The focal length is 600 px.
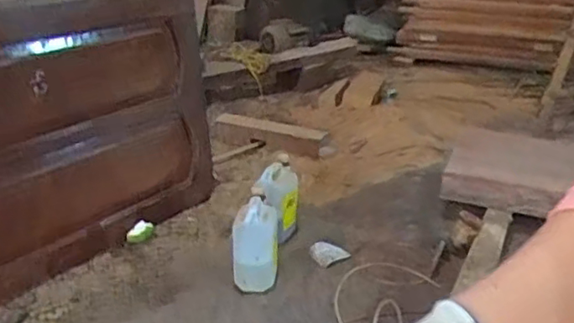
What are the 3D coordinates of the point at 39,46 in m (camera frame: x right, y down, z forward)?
(-0.765, -0.354, 1.862)

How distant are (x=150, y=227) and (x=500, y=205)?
1.306 metres

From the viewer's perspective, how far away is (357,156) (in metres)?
2.929

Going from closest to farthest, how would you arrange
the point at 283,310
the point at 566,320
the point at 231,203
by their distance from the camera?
1. the point at 566,320
2. the point at 283,310
3. the point at 231,203

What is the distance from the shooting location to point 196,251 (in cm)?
218.3

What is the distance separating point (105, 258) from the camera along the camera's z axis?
2091 millimetres

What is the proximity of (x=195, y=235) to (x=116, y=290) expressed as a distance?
1.324ft

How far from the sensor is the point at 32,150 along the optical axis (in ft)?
5.935

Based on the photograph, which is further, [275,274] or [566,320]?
[275,274]

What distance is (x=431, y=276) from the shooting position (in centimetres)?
200.8

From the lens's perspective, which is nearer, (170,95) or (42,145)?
(42,145)

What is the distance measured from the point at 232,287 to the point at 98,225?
535 mm

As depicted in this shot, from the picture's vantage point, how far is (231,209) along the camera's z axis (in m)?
2.425

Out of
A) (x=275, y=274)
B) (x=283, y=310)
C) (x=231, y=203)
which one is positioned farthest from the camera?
(x=231, y=203)

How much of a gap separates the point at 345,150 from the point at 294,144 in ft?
0.850

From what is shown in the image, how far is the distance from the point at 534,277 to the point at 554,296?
13 millimetres

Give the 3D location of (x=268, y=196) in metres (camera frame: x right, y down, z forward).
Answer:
(-0.060, 0.116, 2.005)

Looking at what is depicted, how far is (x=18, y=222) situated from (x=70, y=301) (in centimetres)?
29.3

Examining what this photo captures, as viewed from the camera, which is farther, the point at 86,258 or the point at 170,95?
the point at 170,95

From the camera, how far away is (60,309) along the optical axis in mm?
1835

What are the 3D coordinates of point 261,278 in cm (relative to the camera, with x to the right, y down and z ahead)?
(-8.1, 37.0, 190.8)

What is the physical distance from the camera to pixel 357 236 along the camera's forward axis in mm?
2316

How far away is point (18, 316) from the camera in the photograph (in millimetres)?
1764
